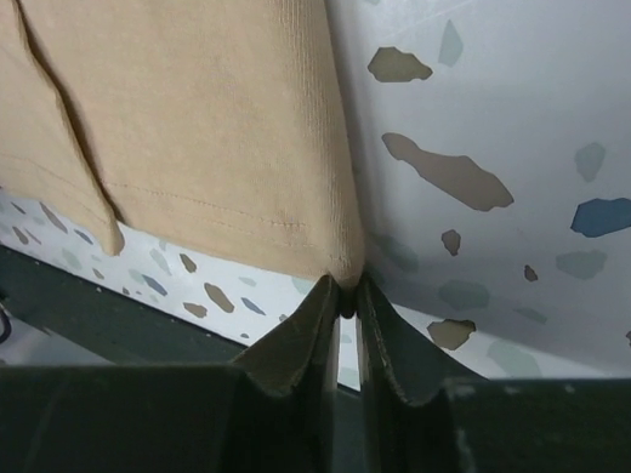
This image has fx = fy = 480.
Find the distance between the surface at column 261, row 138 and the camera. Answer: about 4.8 in
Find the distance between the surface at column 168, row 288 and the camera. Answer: about 9.5 in
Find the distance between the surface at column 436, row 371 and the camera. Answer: about 2.9 in
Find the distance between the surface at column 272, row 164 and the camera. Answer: about 5.0 in
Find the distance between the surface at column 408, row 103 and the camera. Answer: about 3.8 in
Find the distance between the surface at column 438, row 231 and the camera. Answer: about 4.6 in
